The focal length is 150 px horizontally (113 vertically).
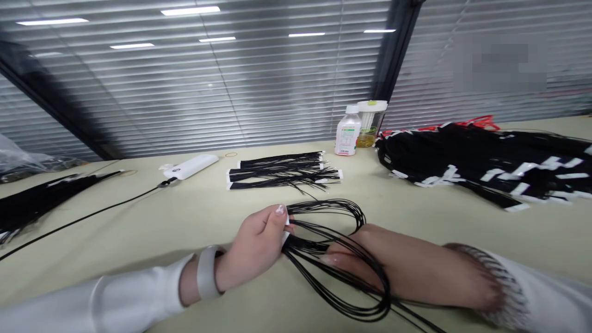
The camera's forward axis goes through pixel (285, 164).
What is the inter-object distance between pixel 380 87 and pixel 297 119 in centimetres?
31.0

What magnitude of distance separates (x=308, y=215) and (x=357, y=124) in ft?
1.098

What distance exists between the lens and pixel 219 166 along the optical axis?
18.38 inches

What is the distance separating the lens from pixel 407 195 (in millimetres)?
290

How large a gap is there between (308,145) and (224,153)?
0.332 metres

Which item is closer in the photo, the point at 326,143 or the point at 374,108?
the point at 374,108

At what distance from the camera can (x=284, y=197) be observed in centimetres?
31.5

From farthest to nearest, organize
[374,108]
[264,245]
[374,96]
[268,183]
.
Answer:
[374,96] → [374,108] → [268,183] → [264,245]

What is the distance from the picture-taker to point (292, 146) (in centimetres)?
60.7

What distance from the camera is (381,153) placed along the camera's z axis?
44.7 cm

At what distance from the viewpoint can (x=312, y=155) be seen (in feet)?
1.606

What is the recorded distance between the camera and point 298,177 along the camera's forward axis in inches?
14.68

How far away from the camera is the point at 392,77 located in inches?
18.79

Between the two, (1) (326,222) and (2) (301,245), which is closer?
(2) (301,245)

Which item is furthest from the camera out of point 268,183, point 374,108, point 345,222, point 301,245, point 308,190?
point 374,108

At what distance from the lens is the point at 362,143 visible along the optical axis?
0.523 meters

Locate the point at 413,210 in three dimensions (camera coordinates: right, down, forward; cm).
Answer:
(21.2, 10.1, 25.2)

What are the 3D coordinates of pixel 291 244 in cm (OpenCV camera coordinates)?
(0.7, 13.1, 18.7)

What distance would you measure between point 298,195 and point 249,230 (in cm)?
15.8

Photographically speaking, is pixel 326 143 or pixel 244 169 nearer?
pixel 244 169

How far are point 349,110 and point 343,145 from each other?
0.125 metres

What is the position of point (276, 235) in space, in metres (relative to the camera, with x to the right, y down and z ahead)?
(-0.010, 0.105, 0.168)

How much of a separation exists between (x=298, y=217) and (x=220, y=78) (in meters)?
0.572
